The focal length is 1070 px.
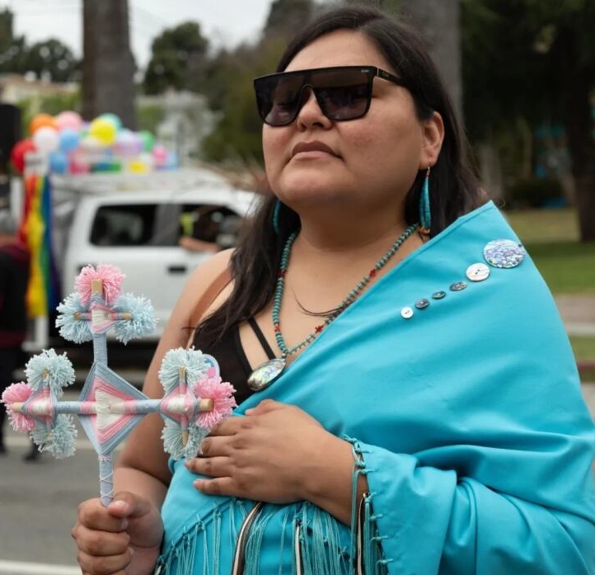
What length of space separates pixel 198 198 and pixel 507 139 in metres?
36.5

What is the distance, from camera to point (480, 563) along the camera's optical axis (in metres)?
1.60

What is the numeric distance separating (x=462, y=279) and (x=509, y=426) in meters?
0.27

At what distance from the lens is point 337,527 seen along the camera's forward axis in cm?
168

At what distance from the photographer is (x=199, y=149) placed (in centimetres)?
6026

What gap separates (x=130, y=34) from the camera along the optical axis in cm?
1590

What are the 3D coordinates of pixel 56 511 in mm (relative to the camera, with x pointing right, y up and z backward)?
(-1444, -1343, -6420)

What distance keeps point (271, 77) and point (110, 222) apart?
32.9 ft

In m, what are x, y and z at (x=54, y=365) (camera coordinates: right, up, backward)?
(-0.36, -0.12, -1.60)

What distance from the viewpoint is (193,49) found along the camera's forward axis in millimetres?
69436

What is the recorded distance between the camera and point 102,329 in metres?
1.61

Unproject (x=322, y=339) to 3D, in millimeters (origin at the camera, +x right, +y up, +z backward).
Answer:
(42, -86, -1777)

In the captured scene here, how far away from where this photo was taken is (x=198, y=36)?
7420cm

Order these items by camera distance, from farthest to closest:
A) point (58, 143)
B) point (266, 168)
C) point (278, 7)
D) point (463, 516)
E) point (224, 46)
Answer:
point (278, 7), point (224, 46), point (58, 143), point (266, 168), point (463, 516)

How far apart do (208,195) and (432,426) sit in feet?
32.1

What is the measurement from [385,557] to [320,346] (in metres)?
0.35

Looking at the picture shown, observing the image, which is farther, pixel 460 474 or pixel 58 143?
pixel 58 143

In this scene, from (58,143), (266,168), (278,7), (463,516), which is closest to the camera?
(463,516)

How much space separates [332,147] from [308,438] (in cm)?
50

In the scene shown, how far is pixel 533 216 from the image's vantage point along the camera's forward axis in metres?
41.5

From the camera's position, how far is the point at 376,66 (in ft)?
6.13

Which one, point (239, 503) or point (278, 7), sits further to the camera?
point (278, 7)

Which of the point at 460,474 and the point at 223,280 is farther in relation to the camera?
the point at 223,280
